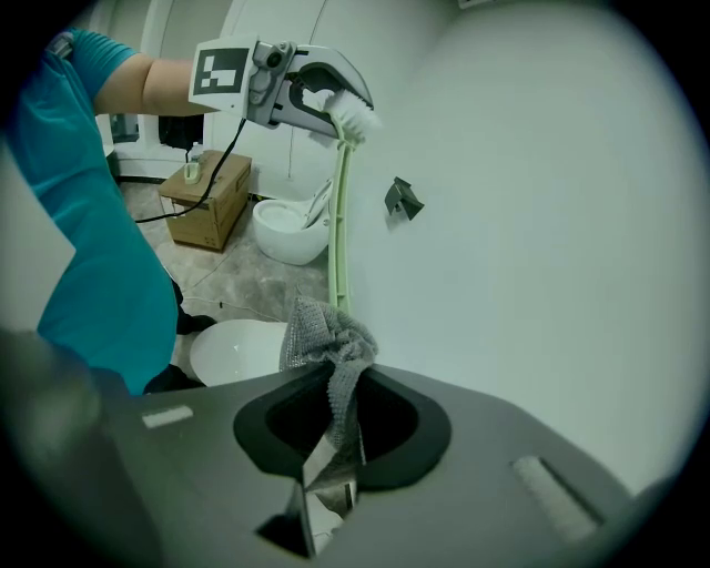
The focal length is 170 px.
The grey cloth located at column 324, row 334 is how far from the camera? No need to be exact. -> 10 cm
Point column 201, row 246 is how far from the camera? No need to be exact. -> 109 cm
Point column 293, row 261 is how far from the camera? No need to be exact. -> 138 cm
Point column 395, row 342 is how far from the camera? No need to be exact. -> 71 cm
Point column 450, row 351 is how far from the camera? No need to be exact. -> 47 cm
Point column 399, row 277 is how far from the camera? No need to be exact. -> 75 cm
